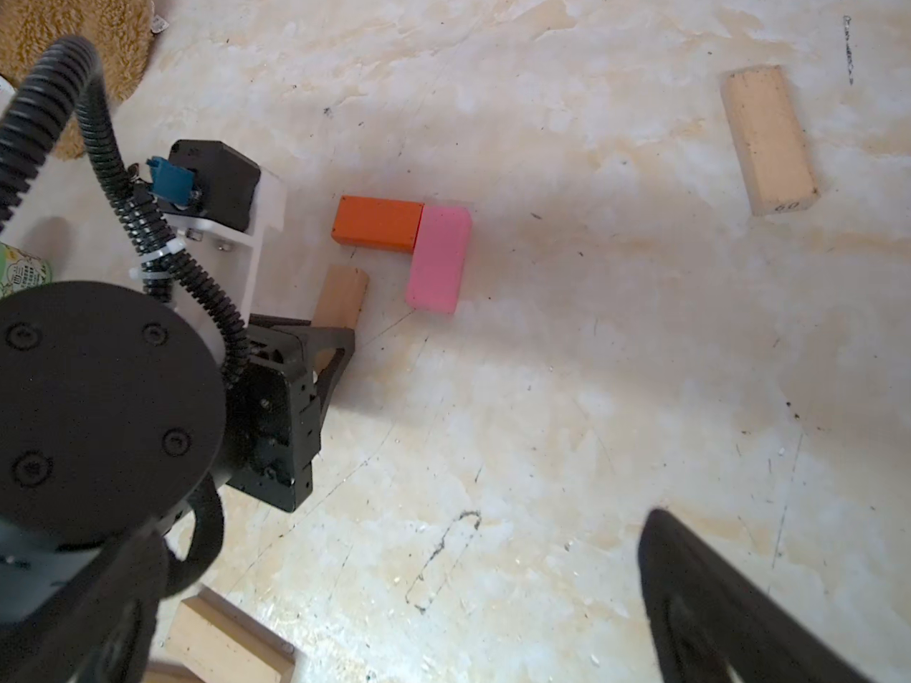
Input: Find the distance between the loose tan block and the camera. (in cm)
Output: It's roughly 24.9 cm from the lens.
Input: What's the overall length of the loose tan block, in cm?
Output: About 7.9 cm.
